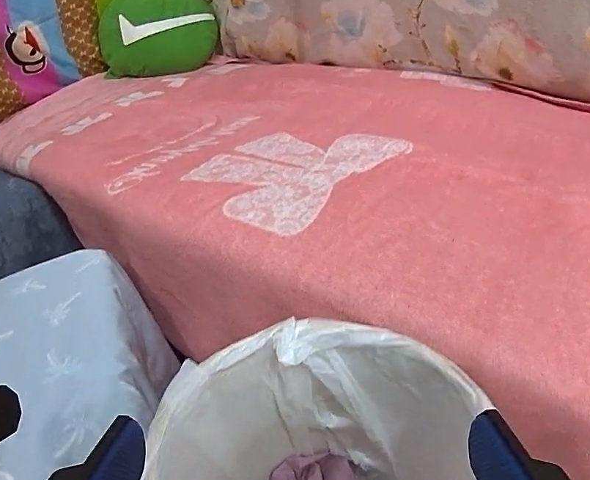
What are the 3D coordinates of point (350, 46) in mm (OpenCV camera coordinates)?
(126, -459, 1001)

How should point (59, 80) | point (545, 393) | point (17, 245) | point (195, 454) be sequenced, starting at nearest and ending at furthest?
point (545, 393), point (195, 454), point (17, 245), point (59, 80)

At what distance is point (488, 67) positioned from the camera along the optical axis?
2.702 ft

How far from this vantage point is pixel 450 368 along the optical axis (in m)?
0.32

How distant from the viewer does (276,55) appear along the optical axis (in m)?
1.16

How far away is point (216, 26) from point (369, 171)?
0.91m

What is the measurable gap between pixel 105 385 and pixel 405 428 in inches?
10.75

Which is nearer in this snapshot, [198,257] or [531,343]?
[531,343]

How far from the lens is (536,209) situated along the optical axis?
44.9 cm

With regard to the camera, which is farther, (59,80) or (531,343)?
(59,80)

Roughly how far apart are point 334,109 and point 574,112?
0.44 meters

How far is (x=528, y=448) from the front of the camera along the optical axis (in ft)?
0.96

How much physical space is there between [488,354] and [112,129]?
0.77 metres

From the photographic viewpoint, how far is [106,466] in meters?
0.08

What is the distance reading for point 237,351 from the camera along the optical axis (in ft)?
1.18

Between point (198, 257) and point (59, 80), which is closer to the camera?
point (198, 257)

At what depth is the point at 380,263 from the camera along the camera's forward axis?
0.40 meters

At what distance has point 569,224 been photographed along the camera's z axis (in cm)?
41.9

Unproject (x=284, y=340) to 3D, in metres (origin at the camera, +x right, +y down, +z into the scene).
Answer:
(-0.008, 0.081, 0.362)

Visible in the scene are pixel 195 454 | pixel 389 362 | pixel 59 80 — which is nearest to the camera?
pixel 195 454

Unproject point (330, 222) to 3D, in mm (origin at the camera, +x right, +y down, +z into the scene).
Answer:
(36, -18, 461)

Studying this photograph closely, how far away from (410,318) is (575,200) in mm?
283

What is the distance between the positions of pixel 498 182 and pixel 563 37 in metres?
0.43
